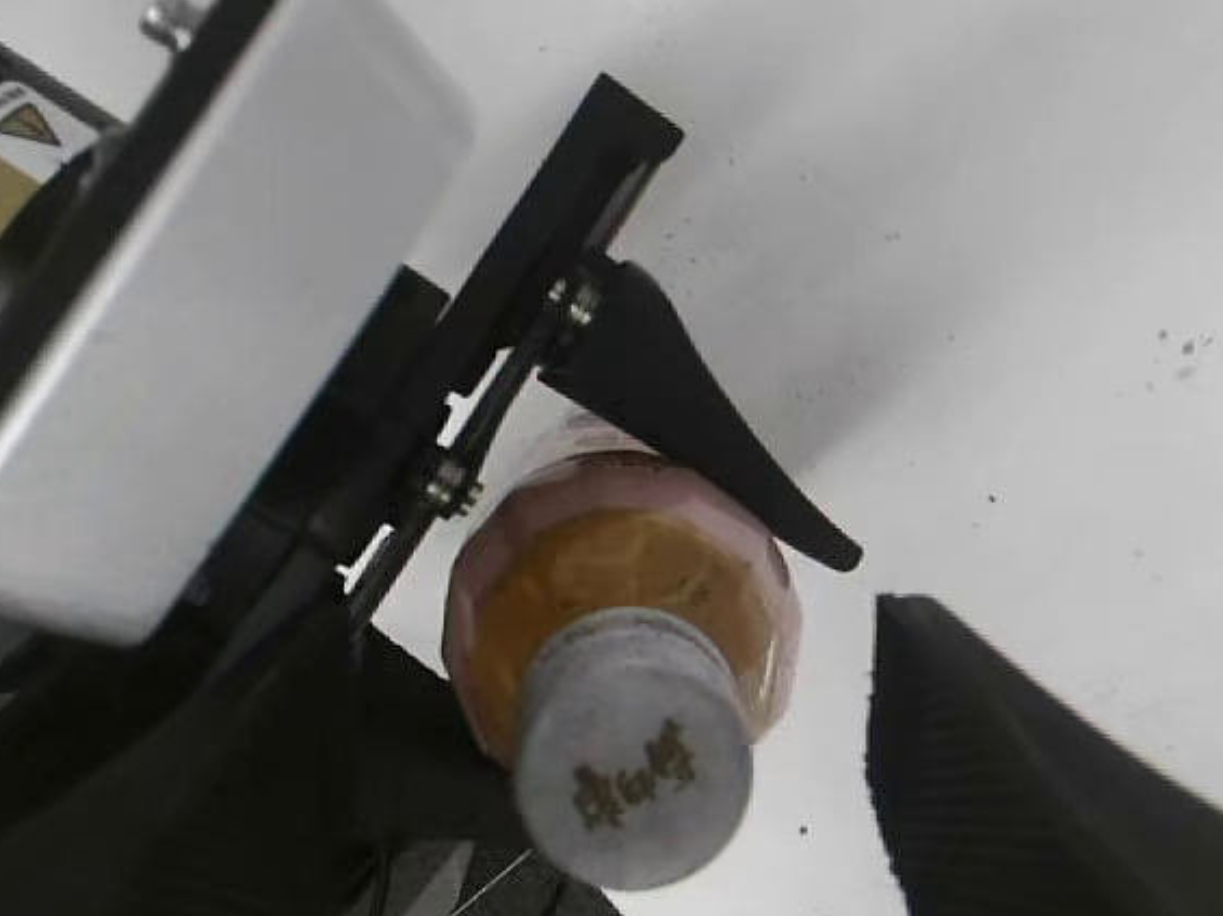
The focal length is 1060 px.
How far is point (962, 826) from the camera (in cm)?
9.4
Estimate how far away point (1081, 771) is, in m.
0.08
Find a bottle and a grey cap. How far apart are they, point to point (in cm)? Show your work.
Bottle: pixel (622, 626), depth: about 13.1 cm
Grey cap: pixel (633, 767), depth: about 11.9 cm
Difference across the image: about 1.4 cm
Depth difference = 13.1 - 11.9 = 1.2 cm
Distance = sqrt(difference across the image^2 + depth difference^2) = sqrt(1.4^2 + 1.2^2) = 1.8 cm
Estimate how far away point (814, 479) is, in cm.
33.8
